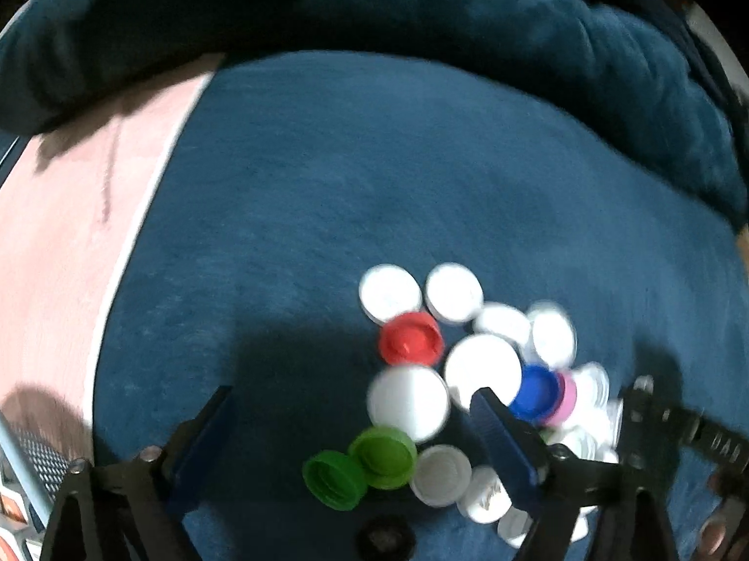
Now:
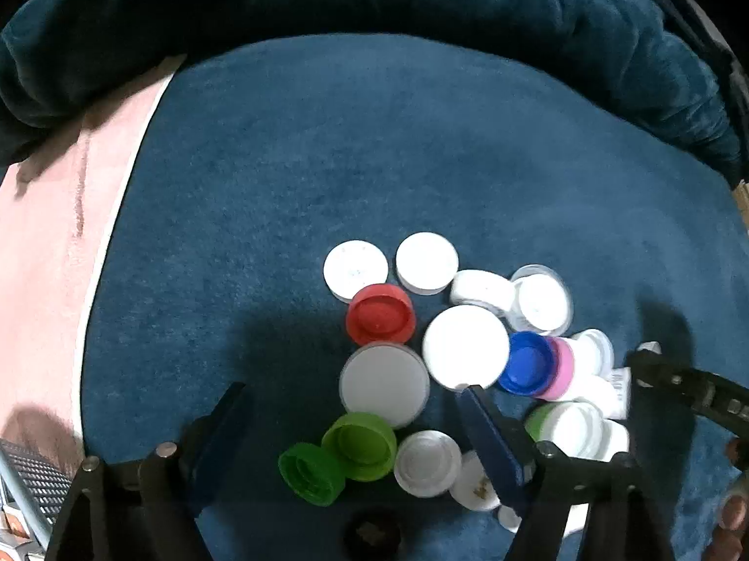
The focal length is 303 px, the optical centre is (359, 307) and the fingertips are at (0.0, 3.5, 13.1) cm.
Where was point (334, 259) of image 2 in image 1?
[370, 281]
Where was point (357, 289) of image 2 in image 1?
[390, 312]
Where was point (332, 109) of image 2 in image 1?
[372, 132]
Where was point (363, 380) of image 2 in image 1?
[390, 397]
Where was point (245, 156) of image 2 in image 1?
[284, 168]
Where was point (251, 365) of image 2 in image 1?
[281, 373]
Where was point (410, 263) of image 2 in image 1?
[438, 292]
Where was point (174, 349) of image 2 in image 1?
[202, 349]
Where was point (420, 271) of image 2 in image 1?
[447, 300]
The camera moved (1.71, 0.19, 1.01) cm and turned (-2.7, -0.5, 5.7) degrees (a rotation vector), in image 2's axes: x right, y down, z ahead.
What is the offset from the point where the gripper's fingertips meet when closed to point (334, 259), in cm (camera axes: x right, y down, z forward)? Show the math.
In image 1: (370, 281)
Lens distortion: small
Without the rotation = (370, 281) rotated by (2.7, 0.5, -5.7) degrees = (369, 265)
Shift in x = 369 − 334 = 35 px
Pixels from centre = 369 − 359 = 10 px
Depth = (focal length × move right − pixels from centre × move ahead) / shift = (303 × 1.71 − 10 × 1.01) / 35 = (518.13 − 10.1) / 35 = 508.03 / 35 = 14.5 cm
Right of the camera = (x − centre x) × depth / focal length = (334 − 359) × 14.5 / 303 = -1.2 cm
Down from the camera = (y − centre y) × depth / focal length = (259 − 307) × 14.5 / 303 = -2.3 cm
From the fingertips = (right, down, depth) − fingertips = (-1.2, -2.3, 14.5) − (0.0, 3.5, 13.1) = (-1.2, -5.8, 1.4) cm
Between the fingers? no
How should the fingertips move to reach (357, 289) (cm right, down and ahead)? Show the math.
In image 1: (390, 312)
Lens distortion: small
Without the rotation = (390, 312) rotated by (2.7, 0.5, -5.7) degrees = (392, 294)
Shift in x = 392 − 357 = 35 px
Pixels from centre = 392 − 359 = 33 px
Depth = (focal length × move right − pixels from centre × move ahead) / shift = (303 × 1.71 − 33 × 1.01) / 35 = (518.13 − 33.33) / 35 = 484.8 / 35 = 13.9 cm
Right of the camera = (x − centre x) × depth / focal length = (357 − 359) × 13.9 / 303 = -0.1 cm
Down from the camera = (y − centre y) × depth / focal length = (289 − 307) × 13.9 / 303 = -0.8 cm
From the fingertips = (right, down, depth) − fingertips = (-0.1, -0.8, 13.9) − (0.0, 3.5, 13.1) = (-0.1, -4.3, 0.8) cm
Between the fingers? no
